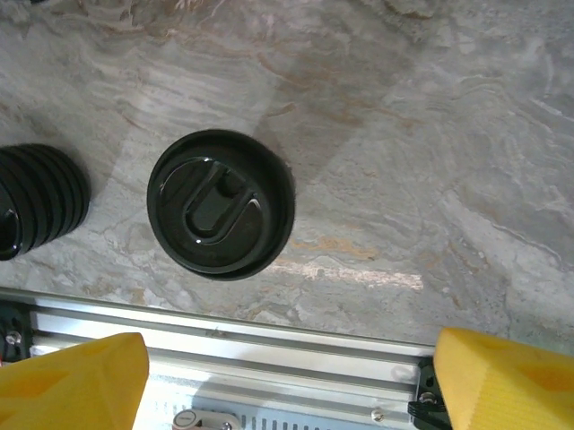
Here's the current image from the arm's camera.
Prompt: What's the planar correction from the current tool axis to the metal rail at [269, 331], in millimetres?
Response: Left: 18 millimeters; down: 174 millimeters

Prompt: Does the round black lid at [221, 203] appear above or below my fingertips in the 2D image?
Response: Above

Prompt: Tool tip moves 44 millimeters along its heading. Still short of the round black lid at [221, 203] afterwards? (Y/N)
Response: Y

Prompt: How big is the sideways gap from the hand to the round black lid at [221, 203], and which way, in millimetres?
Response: Left: 37 millimeters

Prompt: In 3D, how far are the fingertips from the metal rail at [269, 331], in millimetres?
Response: 257 millimeters

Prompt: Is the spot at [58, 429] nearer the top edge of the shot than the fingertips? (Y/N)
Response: N

